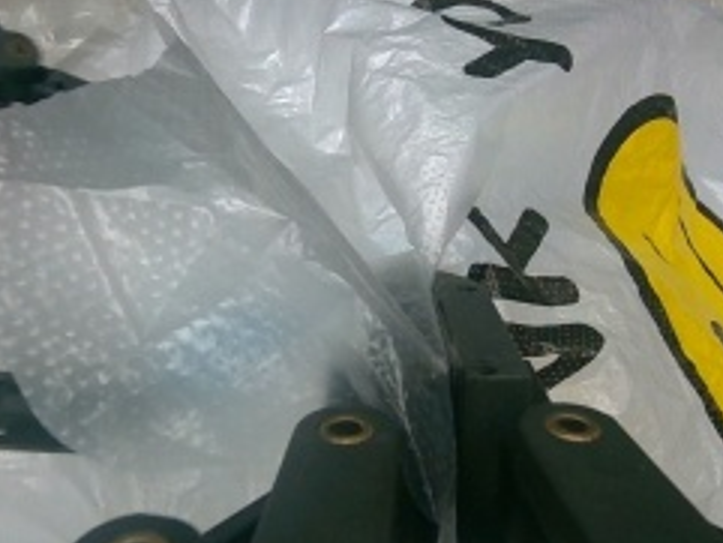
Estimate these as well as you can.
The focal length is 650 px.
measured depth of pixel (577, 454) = 3in
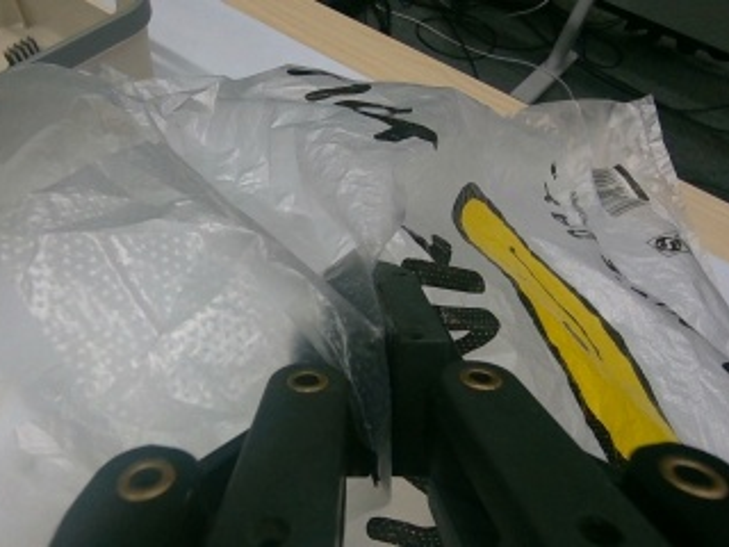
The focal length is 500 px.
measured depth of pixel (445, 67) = 18in
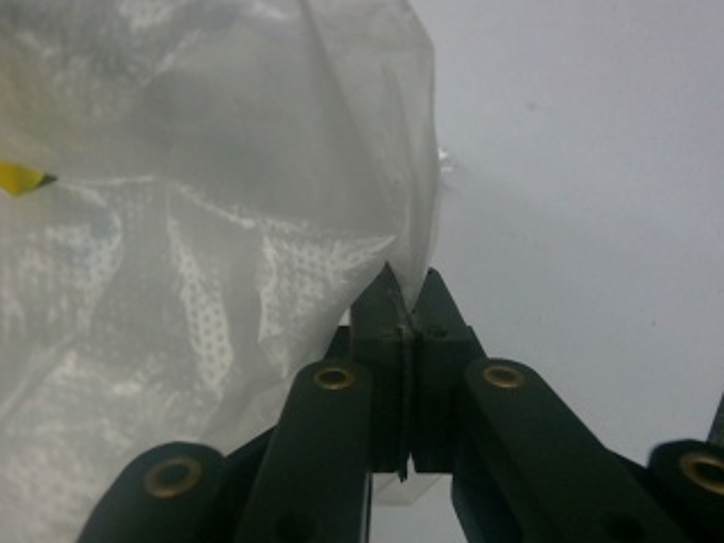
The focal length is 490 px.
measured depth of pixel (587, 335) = 9in
